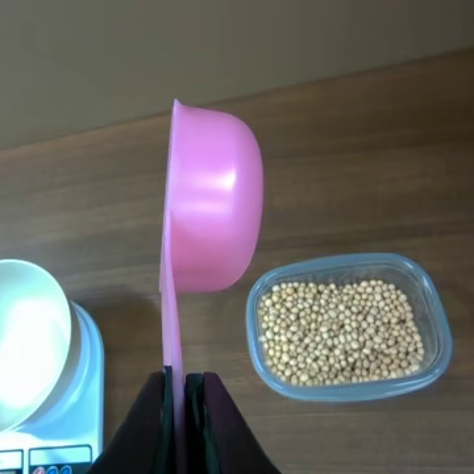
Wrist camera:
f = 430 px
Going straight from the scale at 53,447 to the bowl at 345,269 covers 329 millimetres.
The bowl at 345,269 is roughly 160 millimetres across.
